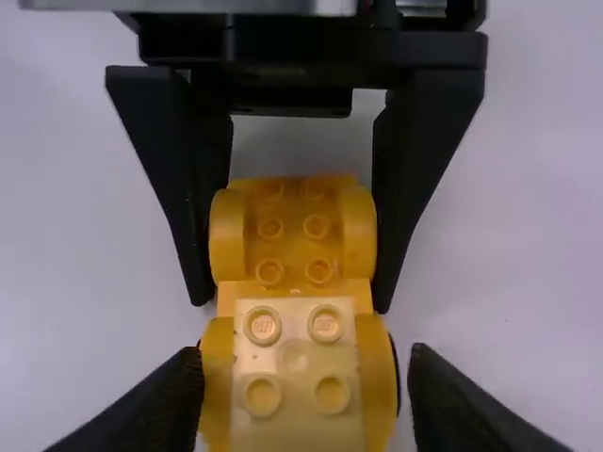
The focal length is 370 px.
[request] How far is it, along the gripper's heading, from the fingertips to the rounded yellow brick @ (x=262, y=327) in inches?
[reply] 0.4 inches
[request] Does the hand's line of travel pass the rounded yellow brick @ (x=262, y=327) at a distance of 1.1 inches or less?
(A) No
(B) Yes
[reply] B
